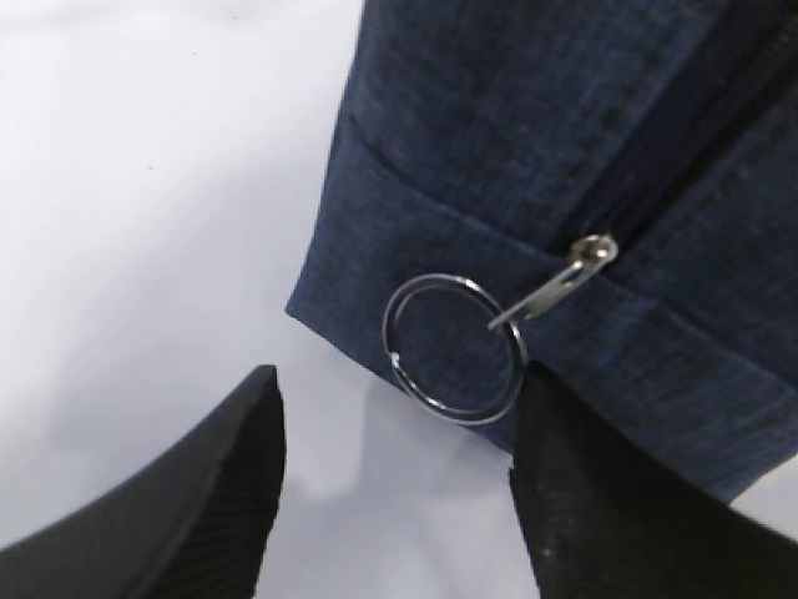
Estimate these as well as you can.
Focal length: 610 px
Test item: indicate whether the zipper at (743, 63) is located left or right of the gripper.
right

